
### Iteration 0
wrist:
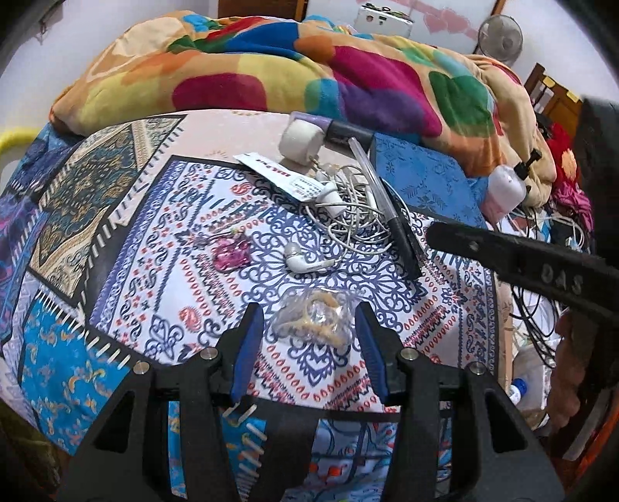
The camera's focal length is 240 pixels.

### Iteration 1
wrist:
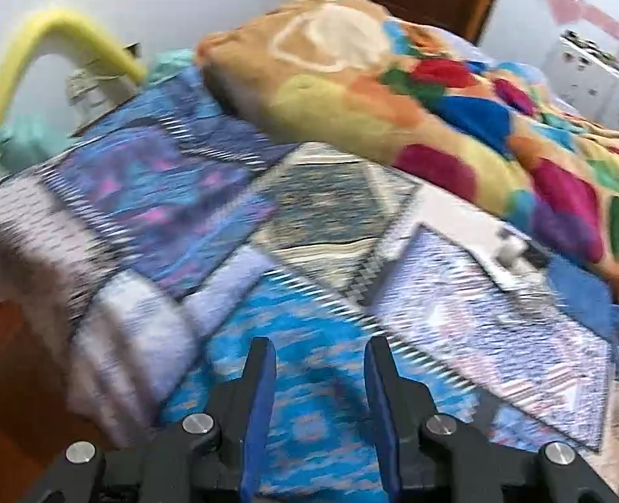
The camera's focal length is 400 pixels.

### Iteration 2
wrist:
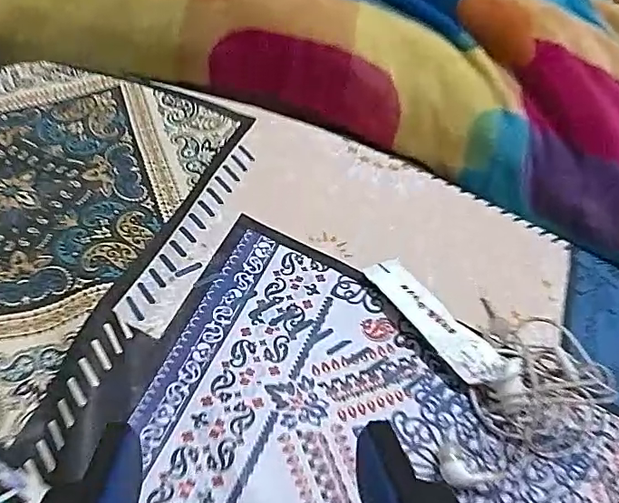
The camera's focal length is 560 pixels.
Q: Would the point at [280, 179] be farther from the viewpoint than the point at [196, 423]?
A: Yes
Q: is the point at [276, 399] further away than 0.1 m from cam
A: Yes
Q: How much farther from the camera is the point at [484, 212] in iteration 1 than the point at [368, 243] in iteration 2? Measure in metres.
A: 0.239
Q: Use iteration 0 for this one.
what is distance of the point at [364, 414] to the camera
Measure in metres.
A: 0.118
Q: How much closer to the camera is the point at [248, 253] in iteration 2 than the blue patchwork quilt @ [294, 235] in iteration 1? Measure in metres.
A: 0.172
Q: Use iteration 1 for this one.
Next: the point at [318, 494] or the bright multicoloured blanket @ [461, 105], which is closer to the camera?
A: point at [318, 494]
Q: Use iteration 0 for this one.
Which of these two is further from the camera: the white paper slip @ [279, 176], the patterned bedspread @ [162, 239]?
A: white paper slip
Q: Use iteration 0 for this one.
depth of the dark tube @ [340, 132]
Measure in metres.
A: 0.206
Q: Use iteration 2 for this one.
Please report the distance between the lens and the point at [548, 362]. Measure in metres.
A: 0.285
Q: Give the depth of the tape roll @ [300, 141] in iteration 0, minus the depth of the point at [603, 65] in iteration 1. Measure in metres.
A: -1.128
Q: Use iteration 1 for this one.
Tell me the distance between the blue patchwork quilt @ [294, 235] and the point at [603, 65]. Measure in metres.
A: 1.827
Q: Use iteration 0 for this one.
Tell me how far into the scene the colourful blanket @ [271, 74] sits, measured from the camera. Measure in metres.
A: 0.256
